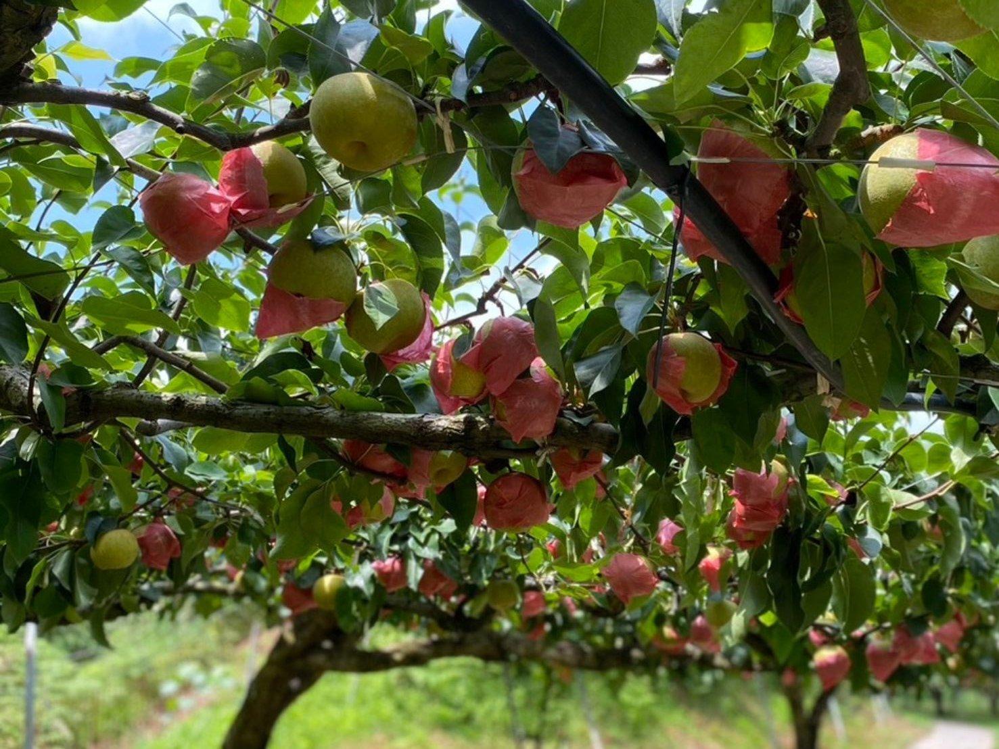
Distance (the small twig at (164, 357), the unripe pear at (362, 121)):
20.7 inches
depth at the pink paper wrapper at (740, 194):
41.9 inches
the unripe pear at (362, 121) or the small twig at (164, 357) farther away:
the small twig
